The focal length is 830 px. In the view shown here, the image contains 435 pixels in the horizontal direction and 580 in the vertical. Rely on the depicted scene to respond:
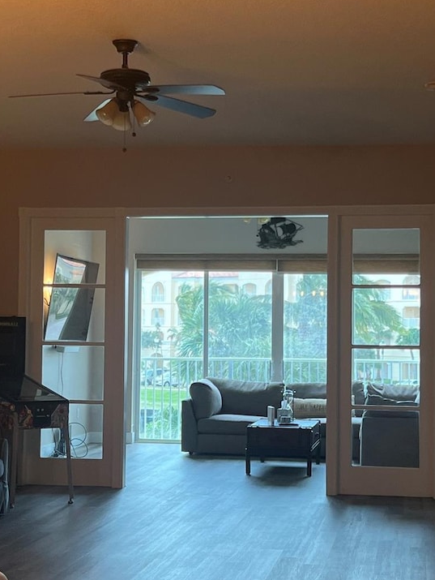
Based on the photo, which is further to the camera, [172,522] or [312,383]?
[312,383]

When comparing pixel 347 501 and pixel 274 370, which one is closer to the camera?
pixel 347 501

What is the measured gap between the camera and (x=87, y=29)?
4.12 metres

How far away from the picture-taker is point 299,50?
4.42 m

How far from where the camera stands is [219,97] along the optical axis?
537 centimetres

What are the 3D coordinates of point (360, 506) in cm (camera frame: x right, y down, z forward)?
(107, 162, 625)

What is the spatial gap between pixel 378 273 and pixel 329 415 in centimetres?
121

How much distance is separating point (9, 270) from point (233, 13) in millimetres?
3846

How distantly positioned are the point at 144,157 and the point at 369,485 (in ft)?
10.6

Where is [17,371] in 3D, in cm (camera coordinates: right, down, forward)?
(-162, 66, 676)

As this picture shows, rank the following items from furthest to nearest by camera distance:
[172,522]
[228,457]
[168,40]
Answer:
[228,457] > [172,522] > [168,40]

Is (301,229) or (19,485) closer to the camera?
(19,485)

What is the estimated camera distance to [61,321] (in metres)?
7.08

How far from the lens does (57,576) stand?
178 inches

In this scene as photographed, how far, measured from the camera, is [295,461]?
853 centimetres

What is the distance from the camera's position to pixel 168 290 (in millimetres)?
10164

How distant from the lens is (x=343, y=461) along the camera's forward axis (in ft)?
21.9

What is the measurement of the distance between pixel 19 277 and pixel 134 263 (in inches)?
120

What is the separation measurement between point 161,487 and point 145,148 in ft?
9.37

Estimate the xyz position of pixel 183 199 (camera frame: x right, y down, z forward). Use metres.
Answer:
(-0.28, -0.75, 6.89)

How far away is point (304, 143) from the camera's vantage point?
6615mm

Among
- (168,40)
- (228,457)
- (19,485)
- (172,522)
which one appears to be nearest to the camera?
(168,40)

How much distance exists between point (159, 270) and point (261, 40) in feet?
19.4
